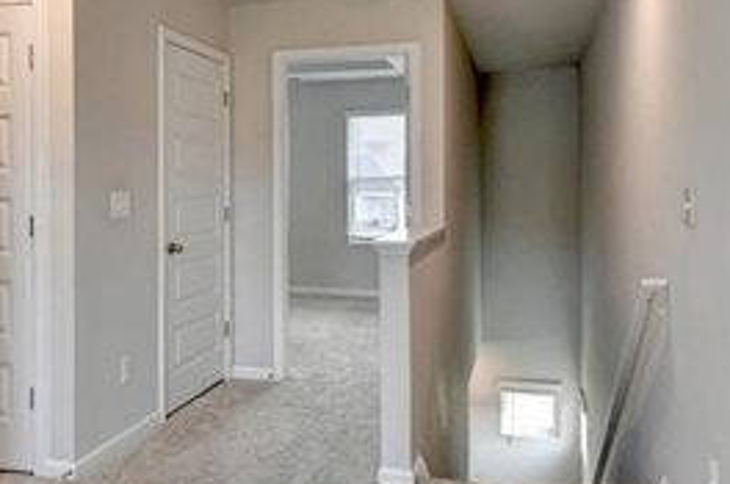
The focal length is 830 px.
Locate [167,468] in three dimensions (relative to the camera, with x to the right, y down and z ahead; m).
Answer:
(-0.82, 0.92, 3.39)

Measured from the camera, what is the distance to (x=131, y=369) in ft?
12.1

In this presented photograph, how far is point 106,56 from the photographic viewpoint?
341cm

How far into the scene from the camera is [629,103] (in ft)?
13.9

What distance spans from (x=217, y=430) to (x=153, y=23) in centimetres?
197

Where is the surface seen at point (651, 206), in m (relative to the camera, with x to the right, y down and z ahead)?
(1.13, -0.16, 3.54)

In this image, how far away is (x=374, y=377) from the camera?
510 cm

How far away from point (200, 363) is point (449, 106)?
2.10 metres

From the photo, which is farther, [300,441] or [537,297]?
[537,297]

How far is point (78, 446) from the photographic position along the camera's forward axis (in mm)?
3240

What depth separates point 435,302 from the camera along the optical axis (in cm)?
430

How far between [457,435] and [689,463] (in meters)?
2.91

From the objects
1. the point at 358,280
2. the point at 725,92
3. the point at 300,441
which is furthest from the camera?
the point at 358,280

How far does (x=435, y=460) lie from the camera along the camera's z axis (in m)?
4.25

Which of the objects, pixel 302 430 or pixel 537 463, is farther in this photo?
pixel 537 463

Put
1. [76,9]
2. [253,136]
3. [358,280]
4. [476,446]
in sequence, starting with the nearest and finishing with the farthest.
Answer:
[76,9]
[253,136]
[476,446]
[358,280]

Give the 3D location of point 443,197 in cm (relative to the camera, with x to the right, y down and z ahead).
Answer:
(43, -27, 490)

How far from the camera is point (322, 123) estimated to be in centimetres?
943

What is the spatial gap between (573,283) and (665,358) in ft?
16.1

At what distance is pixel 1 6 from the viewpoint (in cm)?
316

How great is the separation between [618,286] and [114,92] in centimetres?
291

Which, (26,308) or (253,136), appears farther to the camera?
(253,136)

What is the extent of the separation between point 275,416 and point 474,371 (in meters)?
3.77
